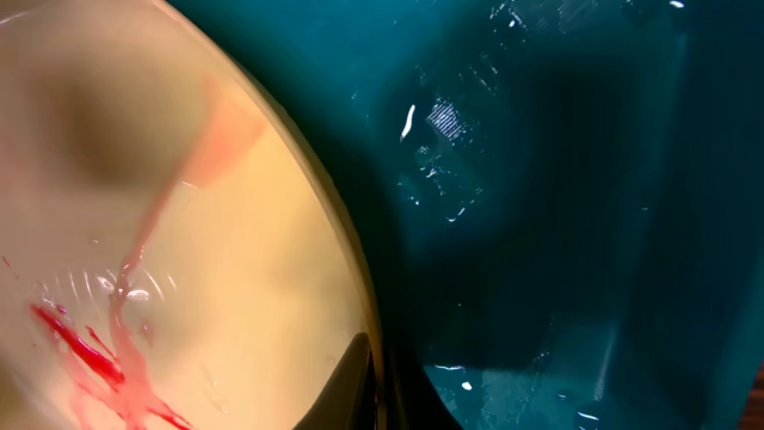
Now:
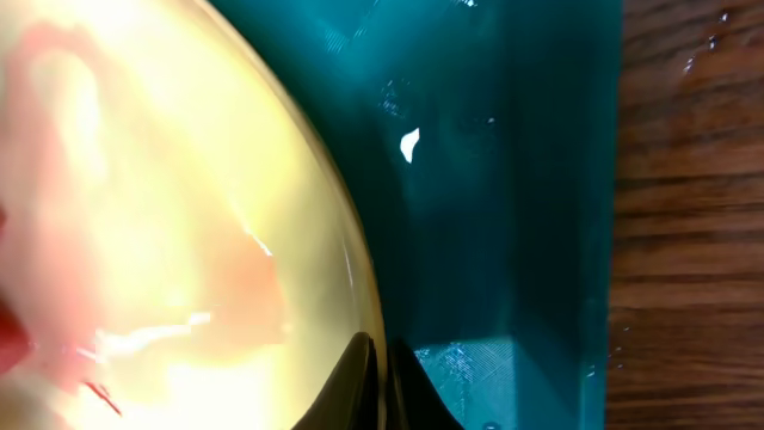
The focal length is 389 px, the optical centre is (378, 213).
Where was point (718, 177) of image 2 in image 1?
out of view
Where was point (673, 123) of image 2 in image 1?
out of view
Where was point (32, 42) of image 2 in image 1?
out of view
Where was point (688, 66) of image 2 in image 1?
out of view
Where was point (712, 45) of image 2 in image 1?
out of view
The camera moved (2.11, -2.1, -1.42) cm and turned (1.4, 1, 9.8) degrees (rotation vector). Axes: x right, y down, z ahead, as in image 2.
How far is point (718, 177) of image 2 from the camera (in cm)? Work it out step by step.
Same point in image 1: out of view, so can't triangulate
Depth ≈ 7.5 cm
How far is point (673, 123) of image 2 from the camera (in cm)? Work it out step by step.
Same point in image 1: out of view, so can't triangulate
Depth ≈ 7.3 cm
